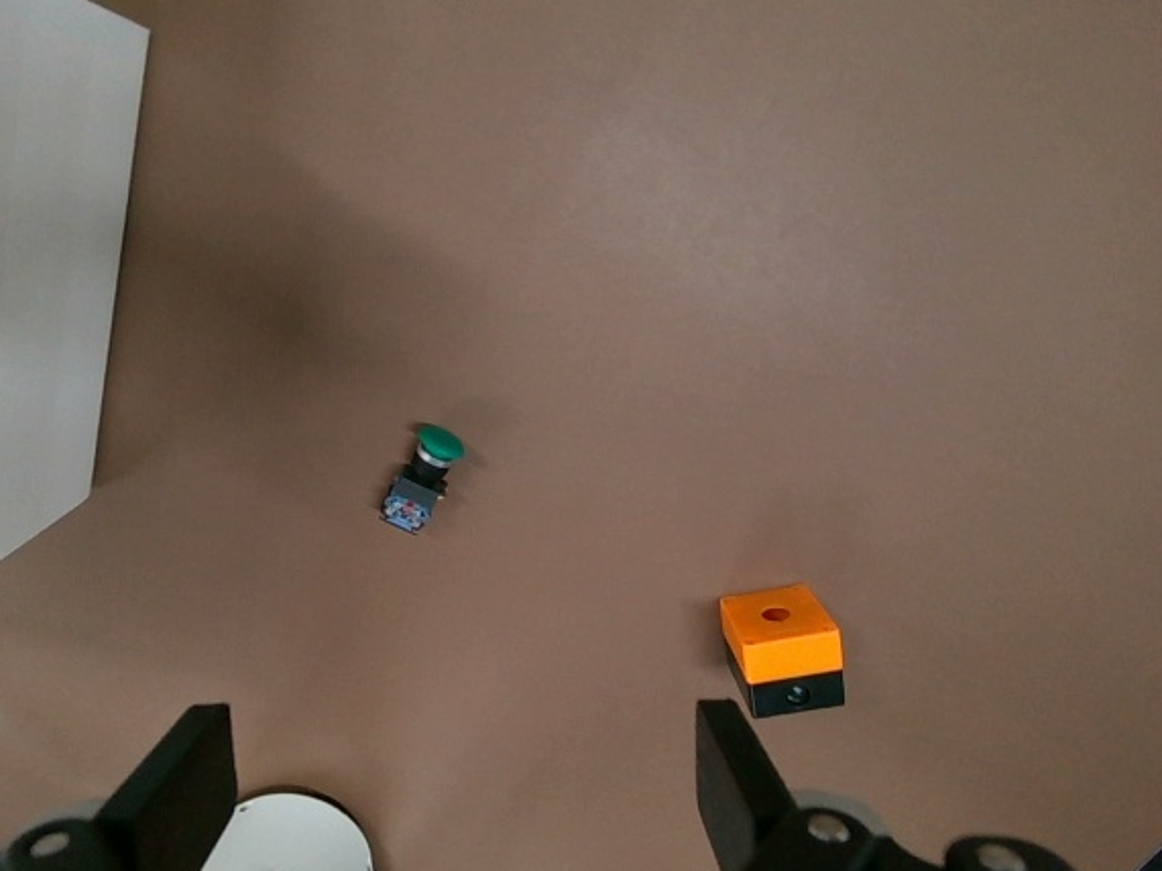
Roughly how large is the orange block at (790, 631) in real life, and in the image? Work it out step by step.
Physical span ≈ 8.0 cm
Edge pixels: (726, 642), (835, 624)
Apparent span = √((835 - 726)² + (642 - 624)²) = 110 px
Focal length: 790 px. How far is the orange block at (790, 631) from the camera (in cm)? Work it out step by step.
Depth = focal length · physical span / apparent span = 790 · 8.0 / 110 = 57.5 cm
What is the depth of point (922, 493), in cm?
62.0
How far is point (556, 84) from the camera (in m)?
0.538
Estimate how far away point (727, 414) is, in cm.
60.4
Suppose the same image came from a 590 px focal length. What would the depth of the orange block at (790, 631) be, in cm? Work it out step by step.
Depth = focal length · physical span / apparent span = 590 · 8.0 / 110 = 42.9 cm
